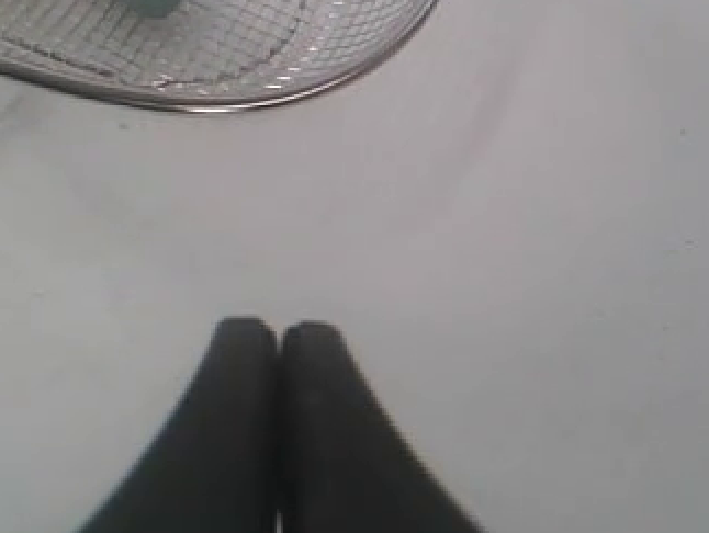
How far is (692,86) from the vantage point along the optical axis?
473mm

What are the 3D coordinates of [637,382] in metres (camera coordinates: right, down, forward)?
(0.102, 0.041, 0.411)

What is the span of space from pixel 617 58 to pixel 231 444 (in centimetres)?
41.2

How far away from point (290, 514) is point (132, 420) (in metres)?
0.274

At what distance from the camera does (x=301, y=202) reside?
410 millimetres

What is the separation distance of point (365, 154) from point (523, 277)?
76 millimetres

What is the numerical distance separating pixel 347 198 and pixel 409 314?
0.050 metres

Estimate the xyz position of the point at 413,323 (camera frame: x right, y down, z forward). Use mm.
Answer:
(21, 20, 401)

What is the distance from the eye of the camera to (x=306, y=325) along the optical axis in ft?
1.284

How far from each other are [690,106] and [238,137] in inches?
7.70

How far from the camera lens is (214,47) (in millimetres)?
428

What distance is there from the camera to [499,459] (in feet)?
1.273

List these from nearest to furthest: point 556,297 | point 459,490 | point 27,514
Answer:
point 27,514
point 459,490
point 556,297

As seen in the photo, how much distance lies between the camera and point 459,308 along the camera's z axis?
40.8 cm

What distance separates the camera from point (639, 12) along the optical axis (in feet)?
1.590

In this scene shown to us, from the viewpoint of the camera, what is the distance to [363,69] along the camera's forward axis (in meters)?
0.358

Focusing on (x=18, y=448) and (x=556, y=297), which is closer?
(x=18, y=448)

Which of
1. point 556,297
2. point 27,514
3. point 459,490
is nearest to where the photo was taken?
point 27,514

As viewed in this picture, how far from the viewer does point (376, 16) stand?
1.344 feet

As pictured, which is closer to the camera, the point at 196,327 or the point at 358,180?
the point at 196,327

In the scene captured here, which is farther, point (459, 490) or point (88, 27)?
point (88, 27)

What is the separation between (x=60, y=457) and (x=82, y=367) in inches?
1.18

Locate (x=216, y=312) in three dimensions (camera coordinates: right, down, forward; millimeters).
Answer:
(-49, 16, 386)
